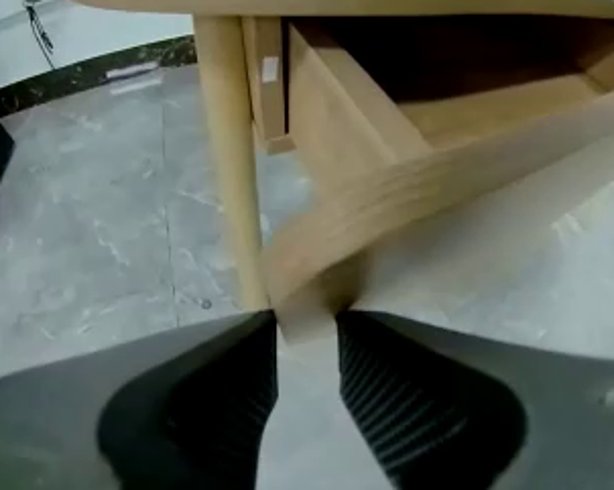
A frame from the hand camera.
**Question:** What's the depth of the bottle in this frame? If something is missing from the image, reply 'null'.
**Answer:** null

**Question:** table leg visible?
**Answer:** Yep

**Question:** Which one is deeper in the image, the spot at pixel column 155, row 127 or the spot at pixel column 242, row 255?
**Answer:** The spot at pixel column 155, row 127

